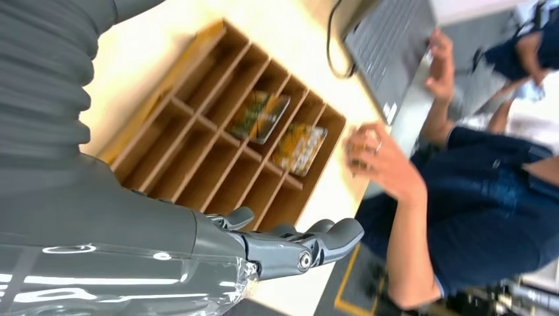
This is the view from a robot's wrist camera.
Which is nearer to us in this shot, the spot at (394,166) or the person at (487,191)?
spot at (394,166)
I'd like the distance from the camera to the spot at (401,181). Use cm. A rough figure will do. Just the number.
53
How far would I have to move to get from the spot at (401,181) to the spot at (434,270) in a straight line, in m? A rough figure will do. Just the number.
0.22
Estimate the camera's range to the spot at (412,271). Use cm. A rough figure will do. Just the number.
57
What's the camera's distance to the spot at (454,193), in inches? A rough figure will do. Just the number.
26
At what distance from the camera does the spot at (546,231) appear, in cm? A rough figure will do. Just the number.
54
